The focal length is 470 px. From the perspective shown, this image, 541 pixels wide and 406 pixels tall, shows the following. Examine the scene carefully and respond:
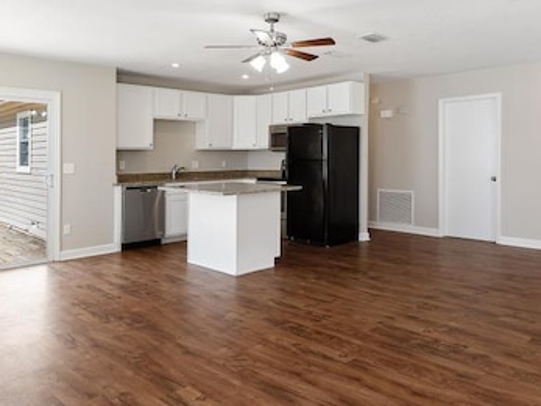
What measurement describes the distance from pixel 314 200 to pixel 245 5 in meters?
3.47

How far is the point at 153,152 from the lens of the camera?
7.50 metres

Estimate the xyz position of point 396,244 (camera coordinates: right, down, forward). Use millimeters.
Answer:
(1800, 563, 6658)

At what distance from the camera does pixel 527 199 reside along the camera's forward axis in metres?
6.17

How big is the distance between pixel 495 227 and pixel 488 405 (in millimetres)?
4714

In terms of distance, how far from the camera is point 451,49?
16.8 feet

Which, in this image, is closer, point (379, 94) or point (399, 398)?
point (399, 398)

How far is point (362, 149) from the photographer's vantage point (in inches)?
269

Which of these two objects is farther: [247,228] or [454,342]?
[247,228]

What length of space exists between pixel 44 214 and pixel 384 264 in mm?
4151

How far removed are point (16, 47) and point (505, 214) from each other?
6434 millimetres

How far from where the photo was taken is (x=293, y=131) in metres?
6.80

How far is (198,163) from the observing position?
8086mm

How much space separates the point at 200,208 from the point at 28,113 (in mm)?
2419

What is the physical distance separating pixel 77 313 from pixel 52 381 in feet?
4.02

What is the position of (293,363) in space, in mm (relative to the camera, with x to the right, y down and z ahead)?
(155, 976, 3038)

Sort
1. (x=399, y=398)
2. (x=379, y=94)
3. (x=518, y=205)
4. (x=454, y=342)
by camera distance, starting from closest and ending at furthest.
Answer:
1. (x=399, y=398)
2. (x=454, y=342)
3. (x=518, y=205)
4. (x=379, y=94)

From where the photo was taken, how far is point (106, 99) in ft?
20.7

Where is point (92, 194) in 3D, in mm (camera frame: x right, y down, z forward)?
(-2289, -140, 6302)

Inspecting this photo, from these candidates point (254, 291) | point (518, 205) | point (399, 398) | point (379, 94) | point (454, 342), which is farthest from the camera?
point (379, 94)

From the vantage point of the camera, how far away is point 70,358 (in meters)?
3.20

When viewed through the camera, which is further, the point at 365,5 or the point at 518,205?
the point at 518,205

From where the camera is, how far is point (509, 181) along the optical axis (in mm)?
6318
